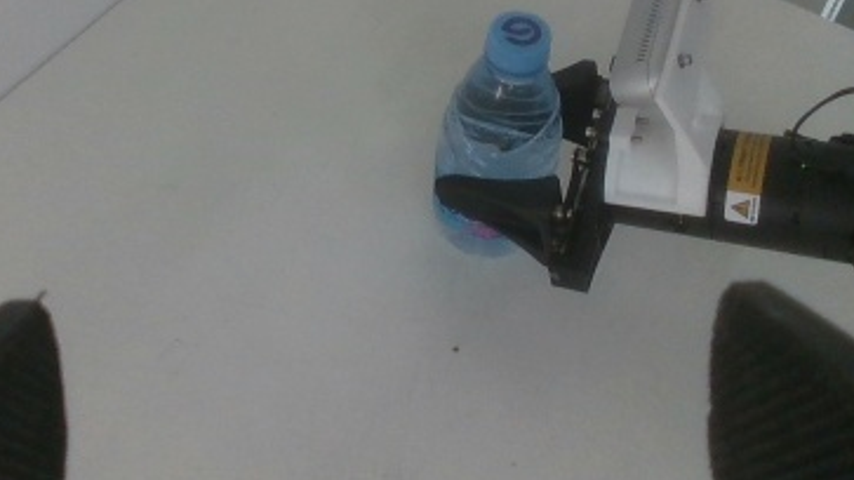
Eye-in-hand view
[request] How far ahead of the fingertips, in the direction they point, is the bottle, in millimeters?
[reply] 386
